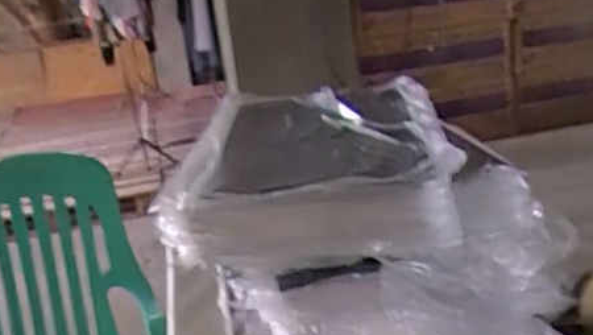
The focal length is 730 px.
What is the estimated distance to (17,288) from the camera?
2.149 metres

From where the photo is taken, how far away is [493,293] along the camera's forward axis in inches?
29.75

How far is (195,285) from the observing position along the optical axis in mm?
1246

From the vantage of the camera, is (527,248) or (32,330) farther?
(32,330)

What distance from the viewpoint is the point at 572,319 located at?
786mm

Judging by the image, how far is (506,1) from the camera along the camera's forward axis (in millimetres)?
1841

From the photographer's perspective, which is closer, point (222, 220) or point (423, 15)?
point (222, 220)

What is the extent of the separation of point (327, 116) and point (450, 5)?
82.8cm

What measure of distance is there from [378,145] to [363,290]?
0.594ft

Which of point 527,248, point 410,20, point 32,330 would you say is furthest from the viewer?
point 32,330

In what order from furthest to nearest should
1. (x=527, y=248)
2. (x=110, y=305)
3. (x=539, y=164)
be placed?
(x=110, y=305)
(x=539, y=164)
(x=527, y=248)

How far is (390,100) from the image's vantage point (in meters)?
1.054

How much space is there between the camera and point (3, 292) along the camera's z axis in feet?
7.132

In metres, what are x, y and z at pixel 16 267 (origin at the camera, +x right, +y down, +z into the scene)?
(-0.867, 0.309, 2.293)

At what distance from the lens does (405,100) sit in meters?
1.080

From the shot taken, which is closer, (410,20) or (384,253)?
(384,253)

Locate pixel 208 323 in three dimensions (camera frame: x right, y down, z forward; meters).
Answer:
(-0.136, 0.244, 1.143)

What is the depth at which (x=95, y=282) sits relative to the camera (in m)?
2.372

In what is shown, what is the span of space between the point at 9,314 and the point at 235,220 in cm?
161.6

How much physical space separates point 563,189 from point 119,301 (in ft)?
4.779

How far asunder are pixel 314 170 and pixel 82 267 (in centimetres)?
165.6

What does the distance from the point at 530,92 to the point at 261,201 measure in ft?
4.658

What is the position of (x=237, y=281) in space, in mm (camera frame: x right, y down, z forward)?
(-70, 136, 876)
